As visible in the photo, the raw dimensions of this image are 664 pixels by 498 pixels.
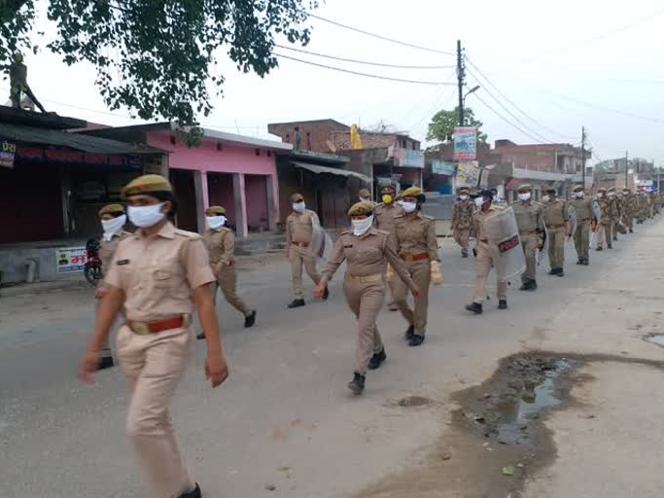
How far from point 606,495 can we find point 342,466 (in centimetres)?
144

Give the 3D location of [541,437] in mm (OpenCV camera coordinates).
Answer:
(1400, 1254, 4022)

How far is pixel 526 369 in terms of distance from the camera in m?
5.71

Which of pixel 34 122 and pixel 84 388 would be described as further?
pixel 34 122

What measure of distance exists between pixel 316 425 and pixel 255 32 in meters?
8.36

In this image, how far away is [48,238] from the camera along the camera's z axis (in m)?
16.4

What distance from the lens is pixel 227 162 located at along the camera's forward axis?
19.5m

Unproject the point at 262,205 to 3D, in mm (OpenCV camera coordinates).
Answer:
(-2667, -1672, 23215)

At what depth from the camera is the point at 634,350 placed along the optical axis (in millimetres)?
6211

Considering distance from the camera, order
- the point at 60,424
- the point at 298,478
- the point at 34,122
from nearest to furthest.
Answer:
the point at 298,478 < the point at 60,424 < the point at 34,122

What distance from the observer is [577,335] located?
698 cm

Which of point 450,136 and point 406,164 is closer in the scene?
point 406,164

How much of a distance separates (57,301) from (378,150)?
1714cm

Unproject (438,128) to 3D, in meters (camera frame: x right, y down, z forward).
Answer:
(8.59, -9.65, 48.41)

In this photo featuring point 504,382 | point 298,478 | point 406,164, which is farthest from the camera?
point 406,164

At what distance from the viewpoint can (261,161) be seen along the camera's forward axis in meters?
21.4

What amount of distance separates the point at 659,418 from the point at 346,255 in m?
2.70

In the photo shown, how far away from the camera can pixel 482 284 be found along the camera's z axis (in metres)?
8.35

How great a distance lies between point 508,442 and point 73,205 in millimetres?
15947

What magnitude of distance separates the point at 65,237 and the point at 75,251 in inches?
157

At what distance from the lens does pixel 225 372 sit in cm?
298

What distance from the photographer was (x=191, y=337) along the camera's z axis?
3.06 m
